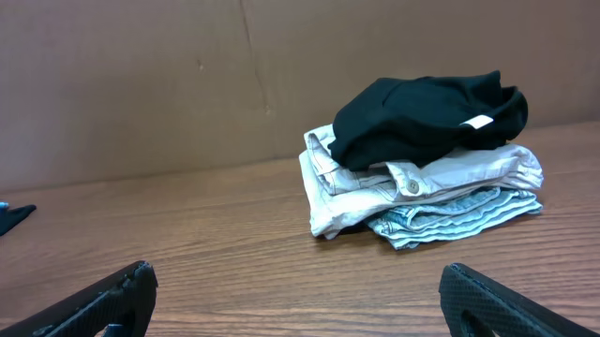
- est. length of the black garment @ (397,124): 24 cm
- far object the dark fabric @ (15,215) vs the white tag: the dark fabric
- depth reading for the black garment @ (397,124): 33 cm
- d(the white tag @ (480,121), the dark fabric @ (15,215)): 83 cm
